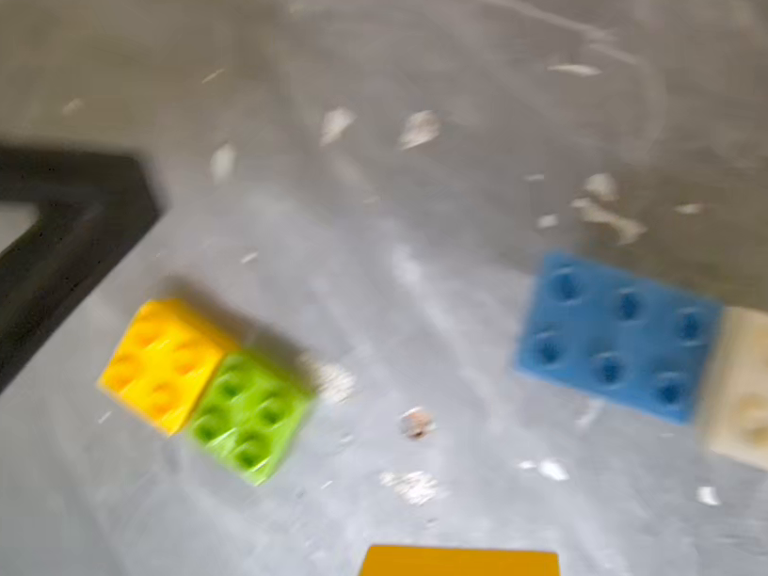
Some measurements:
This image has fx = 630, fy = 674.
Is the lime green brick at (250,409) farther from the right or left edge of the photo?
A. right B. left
A
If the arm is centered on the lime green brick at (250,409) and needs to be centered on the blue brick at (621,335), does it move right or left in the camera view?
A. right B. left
A
